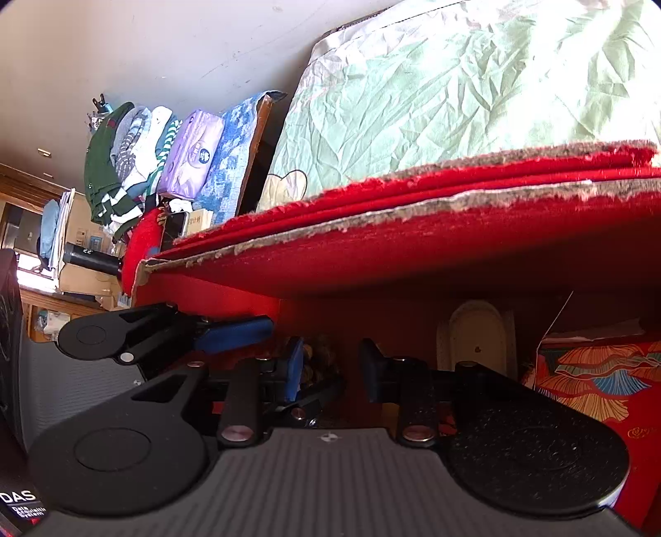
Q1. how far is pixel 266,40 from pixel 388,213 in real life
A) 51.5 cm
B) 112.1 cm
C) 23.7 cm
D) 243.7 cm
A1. A)

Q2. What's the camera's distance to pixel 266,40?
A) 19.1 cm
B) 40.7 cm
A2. B)

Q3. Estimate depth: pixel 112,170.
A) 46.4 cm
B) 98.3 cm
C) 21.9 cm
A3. A)

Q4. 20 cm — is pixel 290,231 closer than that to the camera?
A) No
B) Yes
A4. B)

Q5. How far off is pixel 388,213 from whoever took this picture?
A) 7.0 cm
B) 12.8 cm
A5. A)

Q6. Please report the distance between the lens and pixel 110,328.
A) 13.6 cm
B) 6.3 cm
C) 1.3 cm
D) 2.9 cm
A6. A)

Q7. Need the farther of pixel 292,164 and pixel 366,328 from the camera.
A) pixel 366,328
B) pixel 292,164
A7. B)

